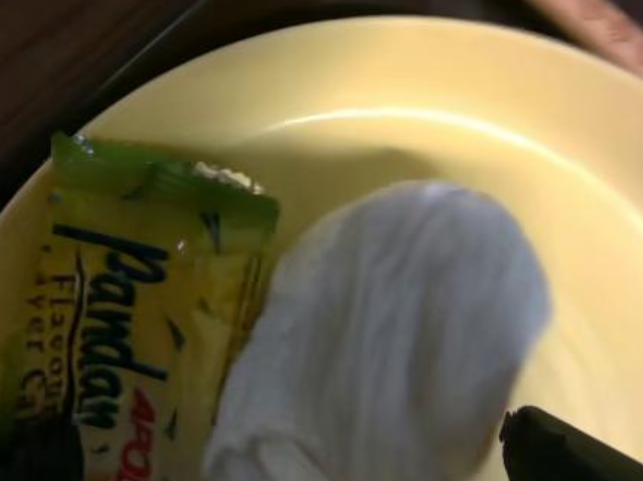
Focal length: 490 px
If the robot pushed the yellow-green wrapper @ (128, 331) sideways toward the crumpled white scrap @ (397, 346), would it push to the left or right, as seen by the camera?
right
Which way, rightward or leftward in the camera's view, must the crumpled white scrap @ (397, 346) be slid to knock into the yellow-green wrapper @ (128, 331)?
leftward
